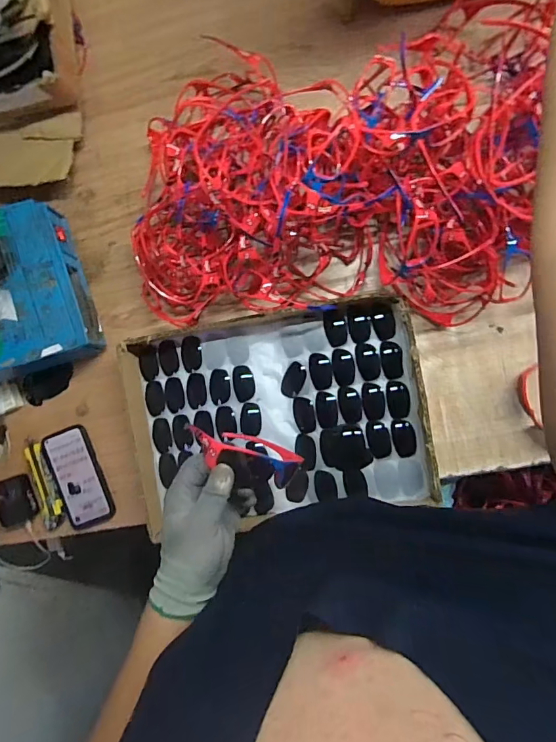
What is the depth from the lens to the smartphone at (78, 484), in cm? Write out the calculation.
Opposite edges: (60, 431), (96, 525)
True span across the view ≈ 16.8 cm
Apparent span = √((96 - 60)² + (525 - 431)²) = 101 px
Focal length ≈ 460 px
Depth = focal length × true span / apparent span = 460 × 16.8 / 101 = 76.5 cm
